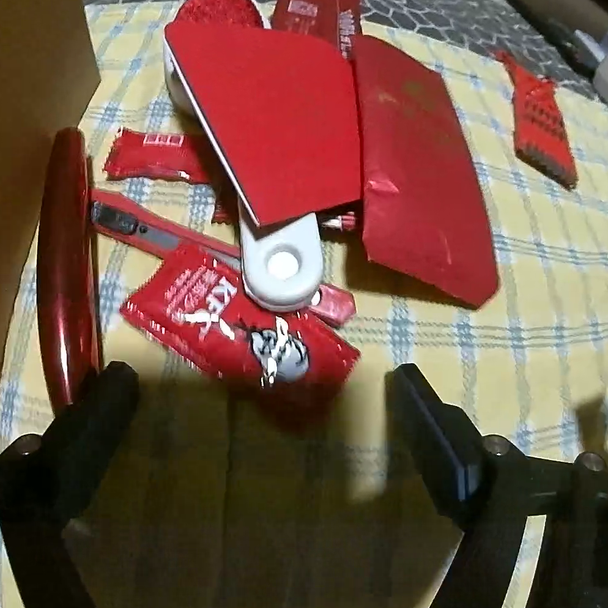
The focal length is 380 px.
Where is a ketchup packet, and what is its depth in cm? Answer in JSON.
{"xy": [196, 307], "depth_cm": 11.8}
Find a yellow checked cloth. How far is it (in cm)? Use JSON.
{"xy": [227, 539], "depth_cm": 9.4}
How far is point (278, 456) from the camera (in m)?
0.109
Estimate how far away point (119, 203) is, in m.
0.141
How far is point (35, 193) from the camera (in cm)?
13.0
